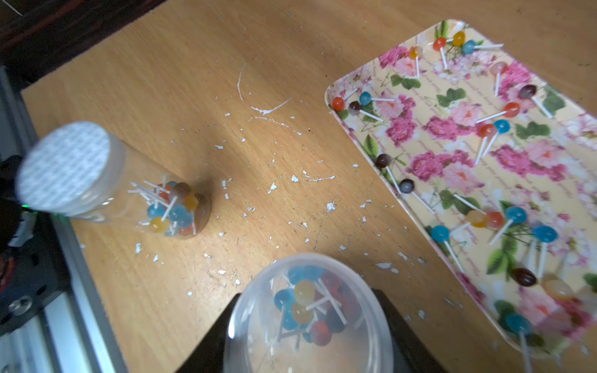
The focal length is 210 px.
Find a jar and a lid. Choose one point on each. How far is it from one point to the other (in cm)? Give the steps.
Jar: at (84, 176), depth: about 11.6 cm
Lid: at (63, 166), depth: about 11.8 cm
Difference in the image plane: about 1.6 cm
Depth difference = 11.8 - 11.6 = 0.2 cm
Total distance = sqrt(difference in the image plane^2 + depth difference^2) = sqrt(1.6^2 + 0.2^2) = 1.6 cm
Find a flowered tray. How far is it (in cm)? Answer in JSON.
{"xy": [535, 172], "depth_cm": 20.9}
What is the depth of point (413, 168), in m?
0.223
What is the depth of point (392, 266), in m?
0.196
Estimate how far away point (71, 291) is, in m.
0.211
